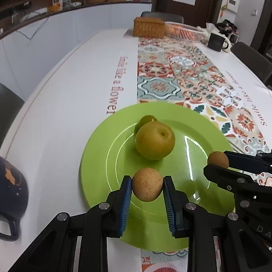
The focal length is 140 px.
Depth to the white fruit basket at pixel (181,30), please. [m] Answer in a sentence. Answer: It's about 0.549 meters away.
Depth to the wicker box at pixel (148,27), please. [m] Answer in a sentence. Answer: It's about 0.515 meters away.
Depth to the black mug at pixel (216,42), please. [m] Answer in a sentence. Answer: It's about 0.540 meters away.
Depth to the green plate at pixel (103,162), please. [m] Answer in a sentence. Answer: It's about 0.173 meters away.
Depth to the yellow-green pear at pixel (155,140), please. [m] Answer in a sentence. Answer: It's about 0.157 meters away.
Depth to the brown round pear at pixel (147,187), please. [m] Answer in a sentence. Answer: It's about 0.106 meters away.
